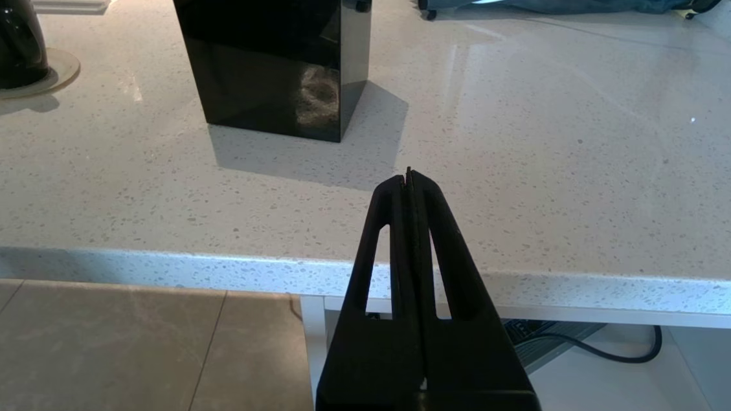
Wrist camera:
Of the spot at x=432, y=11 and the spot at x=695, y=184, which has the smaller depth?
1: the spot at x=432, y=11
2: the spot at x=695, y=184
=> 2
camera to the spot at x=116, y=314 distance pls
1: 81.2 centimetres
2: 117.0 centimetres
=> 2
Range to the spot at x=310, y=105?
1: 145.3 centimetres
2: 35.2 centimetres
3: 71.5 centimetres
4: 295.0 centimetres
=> 2
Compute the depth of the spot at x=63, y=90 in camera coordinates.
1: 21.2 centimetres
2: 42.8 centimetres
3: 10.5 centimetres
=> 2
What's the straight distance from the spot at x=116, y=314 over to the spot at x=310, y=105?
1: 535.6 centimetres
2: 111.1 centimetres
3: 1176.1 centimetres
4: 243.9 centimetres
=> 2
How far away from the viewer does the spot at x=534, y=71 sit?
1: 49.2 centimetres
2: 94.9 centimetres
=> 1
